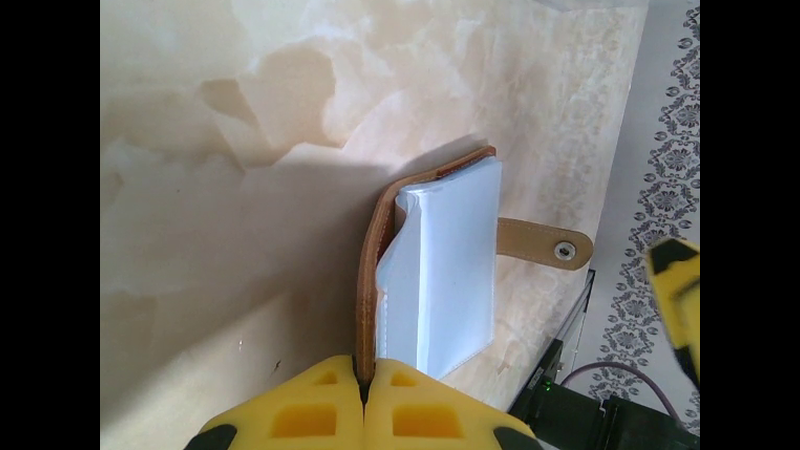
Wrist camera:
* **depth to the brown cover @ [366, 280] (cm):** 10.8
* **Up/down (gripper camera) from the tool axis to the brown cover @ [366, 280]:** up
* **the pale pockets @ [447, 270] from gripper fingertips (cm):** 7.7
